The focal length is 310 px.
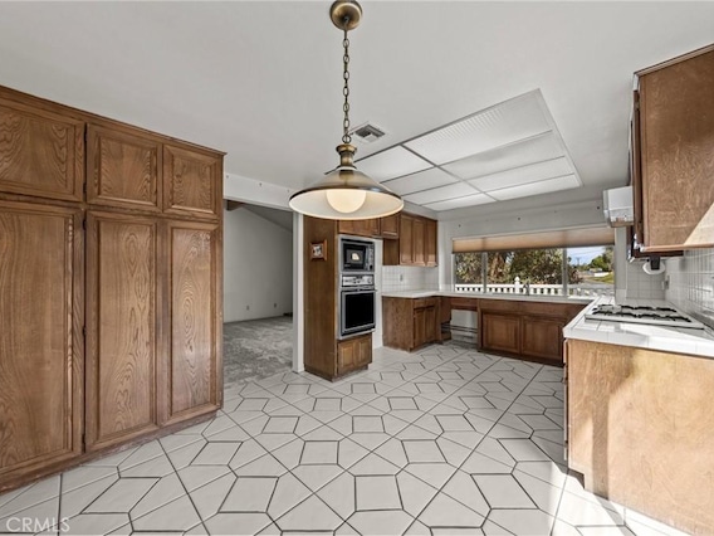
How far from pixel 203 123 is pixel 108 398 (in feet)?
6.63

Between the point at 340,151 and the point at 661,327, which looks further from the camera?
the point at 661,327

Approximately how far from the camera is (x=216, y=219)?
2701 millimetres

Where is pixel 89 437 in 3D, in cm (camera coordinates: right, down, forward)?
(-175, 110, 201)

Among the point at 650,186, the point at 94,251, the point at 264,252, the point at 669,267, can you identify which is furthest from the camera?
the point at 264,252

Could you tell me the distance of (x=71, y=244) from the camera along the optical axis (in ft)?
6.44

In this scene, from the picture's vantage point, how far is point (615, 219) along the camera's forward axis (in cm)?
242

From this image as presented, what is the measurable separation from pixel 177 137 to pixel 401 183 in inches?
93.7

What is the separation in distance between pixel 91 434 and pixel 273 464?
1215 mm

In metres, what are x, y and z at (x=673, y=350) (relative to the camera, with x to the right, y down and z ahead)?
(1.52, 0.40, 1.52)

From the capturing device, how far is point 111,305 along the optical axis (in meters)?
2.11

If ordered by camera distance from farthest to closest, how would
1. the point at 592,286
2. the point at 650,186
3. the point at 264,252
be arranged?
the point at 264,252 → the point at 592,286 → the point at 650,186

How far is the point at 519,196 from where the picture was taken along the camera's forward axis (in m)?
4.50

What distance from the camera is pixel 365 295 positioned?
12.9 feet

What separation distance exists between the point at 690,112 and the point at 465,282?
4.30 metres

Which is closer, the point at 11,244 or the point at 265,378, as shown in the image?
the point at 11,244

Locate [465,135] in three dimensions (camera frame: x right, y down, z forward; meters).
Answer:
(0.85, -1.04, 2.45)

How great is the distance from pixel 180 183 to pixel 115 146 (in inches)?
18.0

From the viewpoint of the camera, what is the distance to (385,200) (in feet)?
5.11

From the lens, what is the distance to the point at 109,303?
6.91 ft

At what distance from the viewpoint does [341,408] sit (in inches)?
112

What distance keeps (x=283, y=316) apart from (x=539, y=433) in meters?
7.62

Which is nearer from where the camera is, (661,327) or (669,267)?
(661,327)
